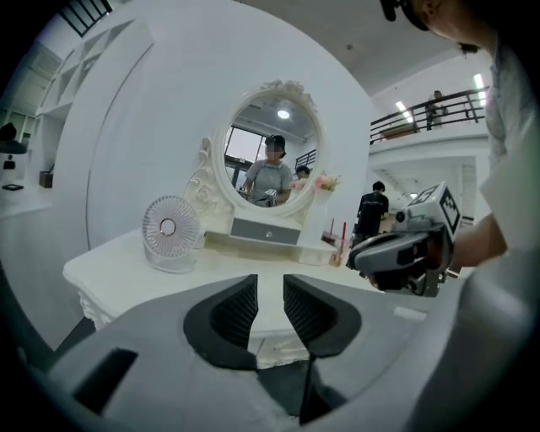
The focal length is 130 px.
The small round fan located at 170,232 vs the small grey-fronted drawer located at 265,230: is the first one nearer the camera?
yes

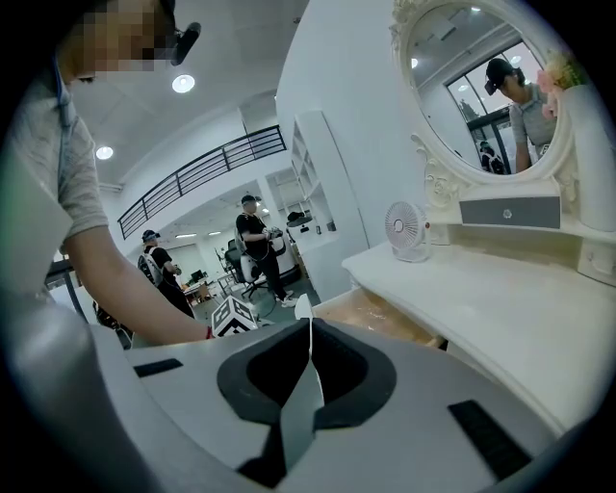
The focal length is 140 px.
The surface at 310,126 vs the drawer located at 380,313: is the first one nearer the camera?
no

